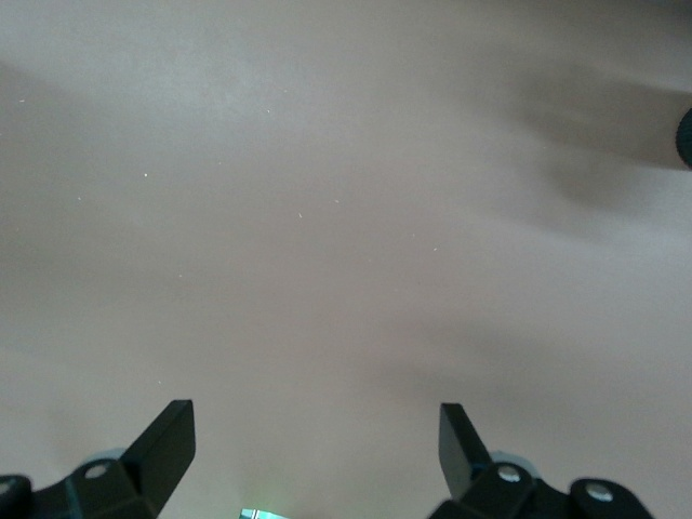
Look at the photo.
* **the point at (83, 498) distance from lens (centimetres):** 10
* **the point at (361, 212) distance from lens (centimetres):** 58
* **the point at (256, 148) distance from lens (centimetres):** 57
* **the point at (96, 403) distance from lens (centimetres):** 65
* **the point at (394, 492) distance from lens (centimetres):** 66
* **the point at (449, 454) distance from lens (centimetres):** 14
